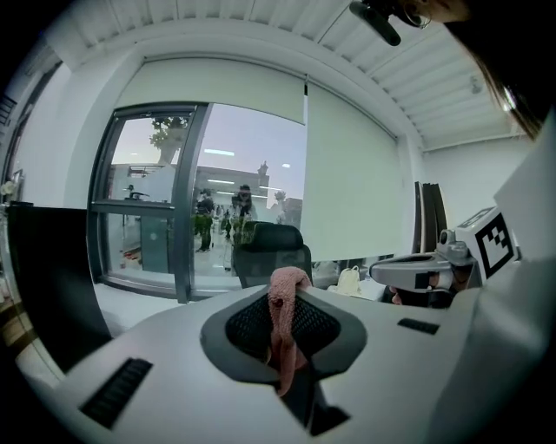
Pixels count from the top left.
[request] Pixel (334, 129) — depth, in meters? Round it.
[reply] That's 1.08 meters.
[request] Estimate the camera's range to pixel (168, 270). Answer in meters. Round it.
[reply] Depth: 0.80 meters.
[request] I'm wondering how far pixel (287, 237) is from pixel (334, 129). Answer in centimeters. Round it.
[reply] It's about 115 centimeters.
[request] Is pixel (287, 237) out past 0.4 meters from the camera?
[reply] yes
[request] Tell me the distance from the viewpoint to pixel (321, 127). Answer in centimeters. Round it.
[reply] Roughly 103 centimeters from the viewpoint.
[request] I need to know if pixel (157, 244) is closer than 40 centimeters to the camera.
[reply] no
